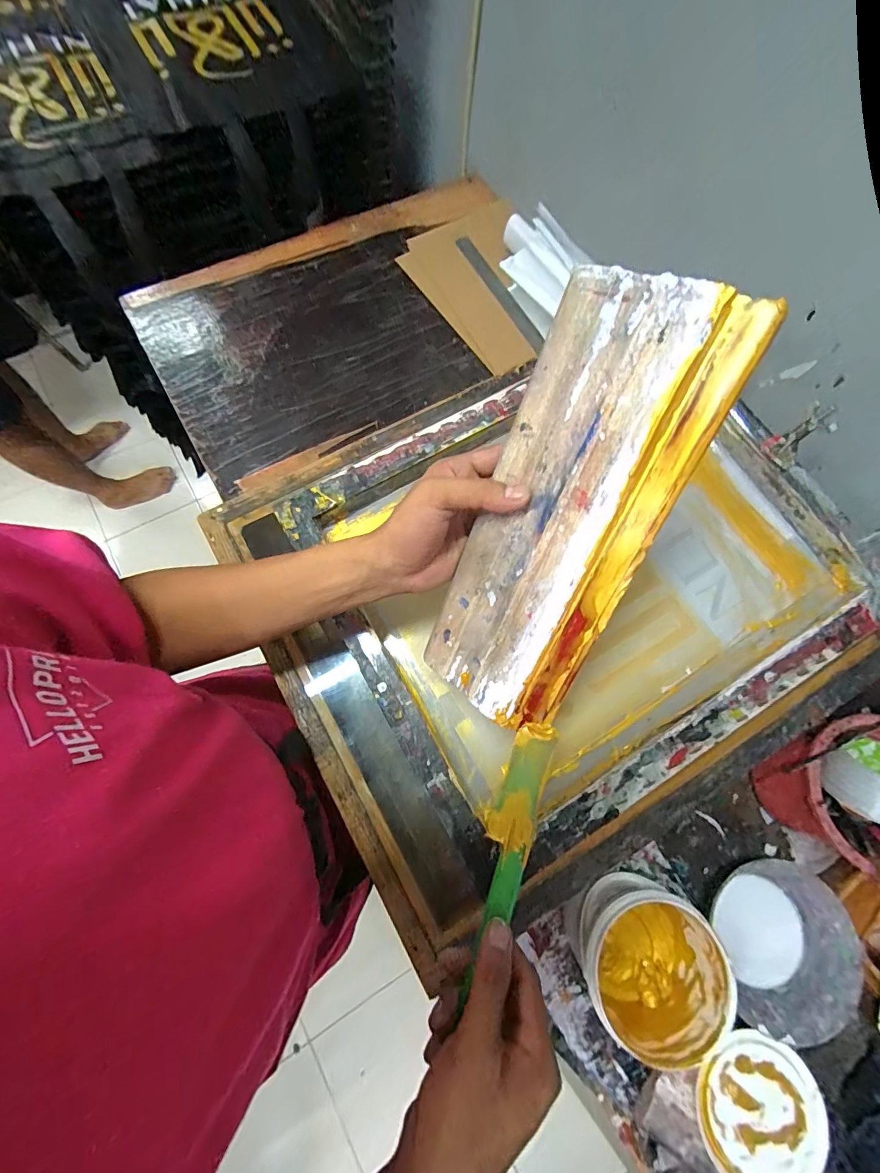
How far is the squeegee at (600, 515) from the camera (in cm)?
30.4
